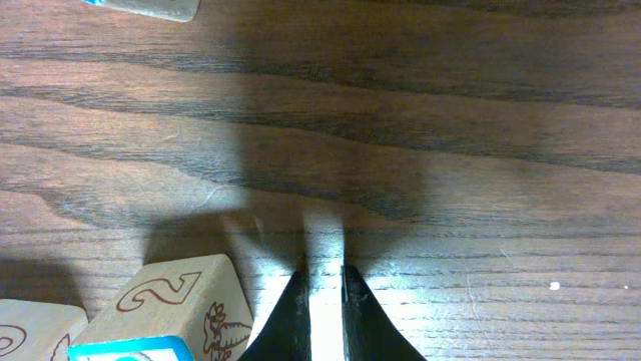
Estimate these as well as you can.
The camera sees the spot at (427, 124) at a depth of 8 centimeters.
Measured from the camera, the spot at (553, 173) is 8 centimeters away.
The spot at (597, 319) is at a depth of 9 centimeters.
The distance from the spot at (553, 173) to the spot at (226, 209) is 8 centimeters.
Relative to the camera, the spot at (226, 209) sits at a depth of 9 centimeters.
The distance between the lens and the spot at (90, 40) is 8 centimeters.
